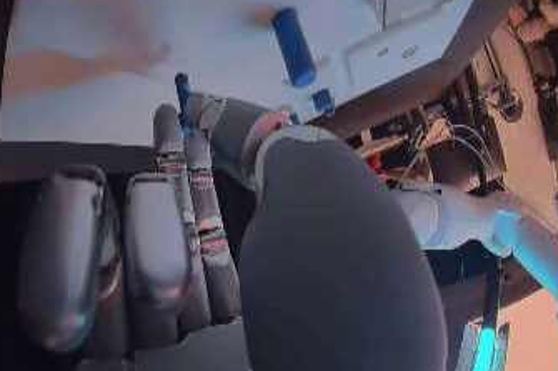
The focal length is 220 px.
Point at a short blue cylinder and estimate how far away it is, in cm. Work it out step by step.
Pixel: (287, 25)
Edges: (281, 9), (306, 85)
Apparent span = sqrt((306 - 281)**2 + (85 - 9)**2) = 80 px
True span ~ 4.5 cm
Distance = focal length * true span / apparent span = 220 * 4.5 / 80 = 12.4 cm
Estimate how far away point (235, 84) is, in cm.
20.2
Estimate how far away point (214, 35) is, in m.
0.137
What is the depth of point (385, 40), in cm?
18.3
